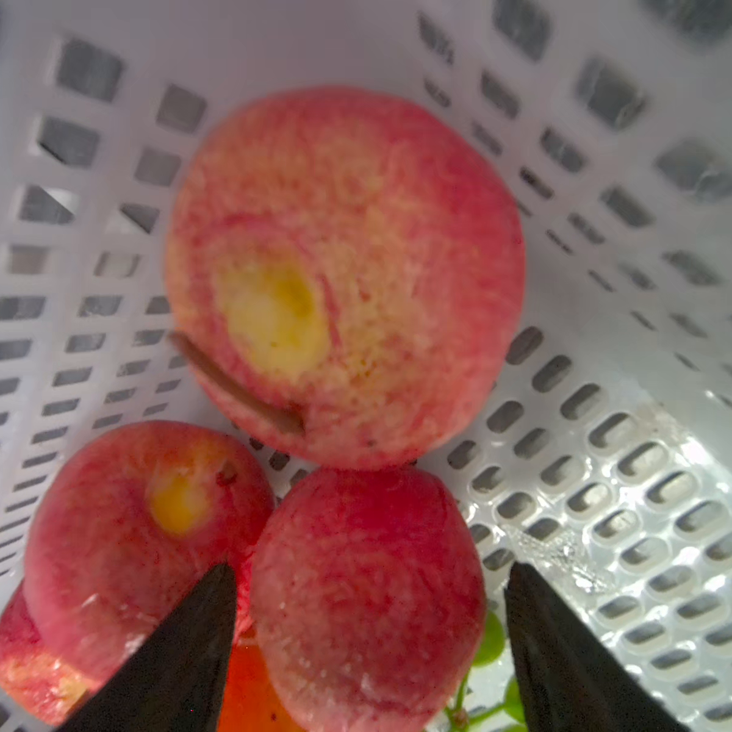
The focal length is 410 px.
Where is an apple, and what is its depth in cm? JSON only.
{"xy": [368, 609], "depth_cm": 7.1}
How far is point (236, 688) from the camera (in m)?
0.116
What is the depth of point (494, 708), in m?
0.124
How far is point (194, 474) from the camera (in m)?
0.101
